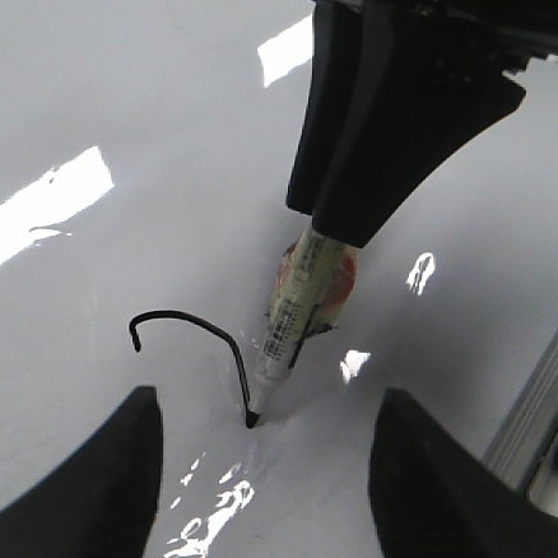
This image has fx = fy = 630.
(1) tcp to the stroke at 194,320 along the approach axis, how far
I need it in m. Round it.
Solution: Approx. 0.12m.
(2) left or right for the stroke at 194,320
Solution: That's left.
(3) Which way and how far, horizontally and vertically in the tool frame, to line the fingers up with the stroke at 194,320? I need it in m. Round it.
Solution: It's 0.03m left and 0.04m down in the gripper's frame.
